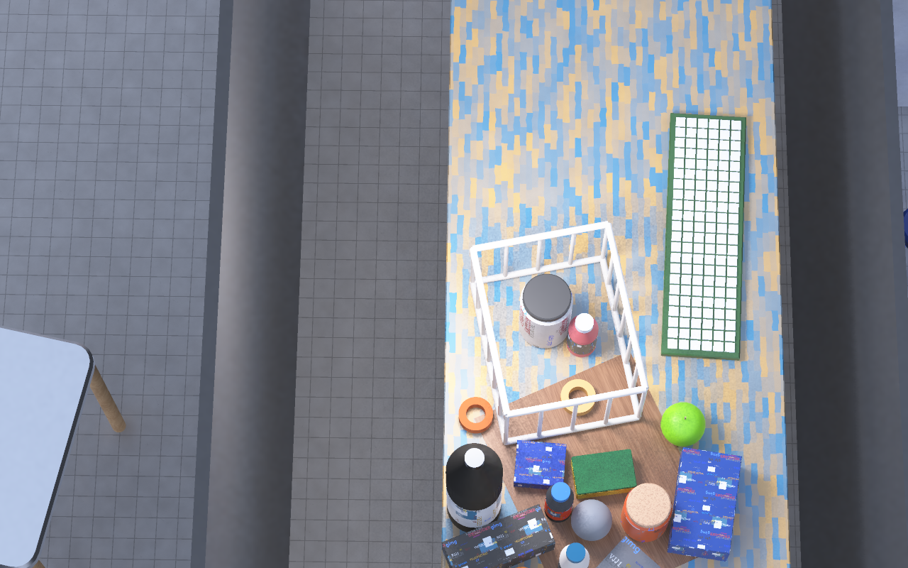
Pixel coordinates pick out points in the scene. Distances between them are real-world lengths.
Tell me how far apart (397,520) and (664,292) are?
1.01 metres

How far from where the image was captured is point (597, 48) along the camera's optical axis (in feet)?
13.23

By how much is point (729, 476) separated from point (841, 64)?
87.4 centimetres

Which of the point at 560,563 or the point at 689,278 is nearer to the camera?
the point at 560,563

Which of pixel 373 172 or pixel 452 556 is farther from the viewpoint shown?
pixel 373 172

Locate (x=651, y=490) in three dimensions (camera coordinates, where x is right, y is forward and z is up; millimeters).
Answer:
(312, 3667, -327)

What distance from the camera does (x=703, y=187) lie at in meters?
3.93

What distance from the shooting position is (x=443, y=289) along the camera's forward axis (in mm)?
4808

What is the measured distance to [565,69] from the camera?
158.30 inches

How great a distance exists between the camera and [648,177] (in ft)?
12.97

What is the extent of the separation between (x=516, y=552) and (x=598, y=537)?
0.443 ft

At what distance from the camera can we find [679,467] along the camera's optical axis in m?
3.74

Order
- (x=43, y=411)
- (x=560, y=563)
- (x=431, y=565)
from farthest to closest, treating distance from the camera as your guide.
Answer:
1. (x=431, y=565)
2. (x=43, y=411)
3. (x=560, y=563)

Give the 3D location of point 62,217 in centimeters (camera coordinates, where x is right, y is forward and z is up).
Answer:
(-82.1, 486.5, 13.9)

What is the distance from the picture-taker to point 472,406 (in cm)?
381.2

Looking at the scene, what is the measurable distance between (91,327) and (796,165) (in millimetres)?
1488

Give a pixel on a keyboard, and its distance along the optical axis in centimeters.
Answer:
(704,237), 390.3 centimeters

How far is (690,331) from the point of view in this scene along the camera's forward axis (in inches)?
151.56
